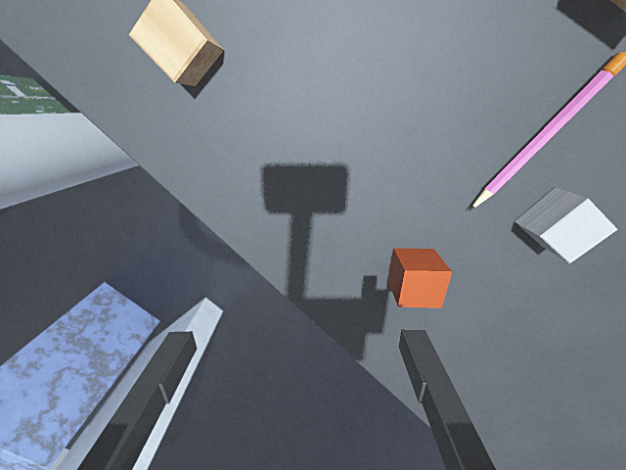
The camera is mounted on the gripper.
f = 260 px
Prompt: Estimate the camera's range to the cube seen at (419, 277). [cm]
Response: 17 cm

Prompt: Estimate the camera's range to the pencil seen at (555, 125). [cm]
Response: 15 cm

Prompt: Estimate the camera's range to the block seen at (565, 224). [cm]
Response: 16 cm

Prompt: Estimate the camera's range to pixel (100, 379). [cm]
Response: 111 cm

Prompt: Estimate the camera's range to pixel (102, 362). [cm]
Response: 115 cm

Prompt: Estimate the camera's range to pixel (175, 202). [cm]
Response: 117 cm

